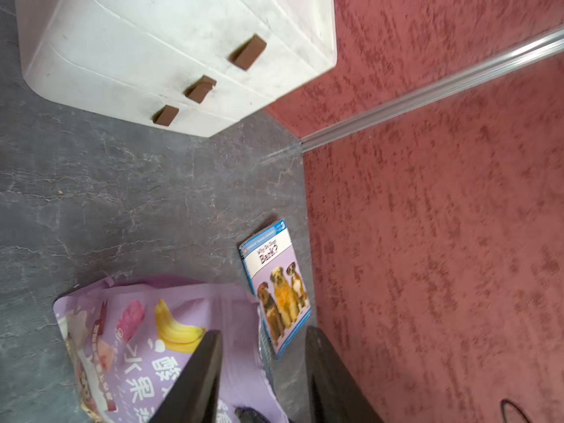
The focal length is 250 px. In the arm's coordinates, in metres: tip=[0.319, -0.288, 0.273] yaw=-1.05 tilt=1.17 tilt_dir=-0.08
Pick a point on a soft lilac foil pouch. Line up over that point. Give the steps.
Soft lilac foil pouch: at (128, 362)
Where the gripper would land: (45, 322)
Error right in the image ≈ 0.021 m
Error up in the image ≈ -0.022 m
Image right, in the arm's axes = (cos(yaw), sin(yaw)) = (cos(-1.05), sin(-1.05)) = (0.498, -0.867)
Image up, in the arm's axes = (-sin(yaw), cos(yaw)) = (0.867, 0.498)
Move = error right × image right + error up × image up = 0.021 × (0.498, -0.867) + (-0.022) × (0.867, 0.498) = (-0.009, -0.029) m
Target = tip + move = (0.319, -0.288) + (-0.009, -0.029) = (0.310, -0.317) m
Distance to move = √((-0.009)² + (-0.029)²) = 0.030 m
Lined up to begin with (within 0.02 m)? 0.030 ≥ 0.02, so no
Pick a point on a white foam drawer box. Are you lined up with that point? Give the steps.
White foam drawer box: at (125, 48)
Where the gripper would land: (45, 322)
Error right in the image ≈ -0.033 m (measured parallel to the ground, though from here the point appears right of the landing spot)
Error up in the image ≈ 0.218 m
Image right, in the arm's axes = (cos(yaw), sin(yaw)) = (cos(-1.05), sin(-1.05)) = (0.498, -0.867)
Image up, in the arm's axes = (-sin(yaw), cos(yaw)) = (0.867, 0.498)
Move = error right × image right + error up × image up = -0.033 × (0.498, -0.867) + 0.218 × (0.867, 0.498) = (0.173, 0.137) m
Target = tip + move = (0.319, -0.288) + (0.173, 0.137) = (0.492, -0.151) m
Distance to move = √(0.173² + 0.137²) = 0.221 m
Lined up (within 0.02 m)? 0.221 ≥ 0.02, so no
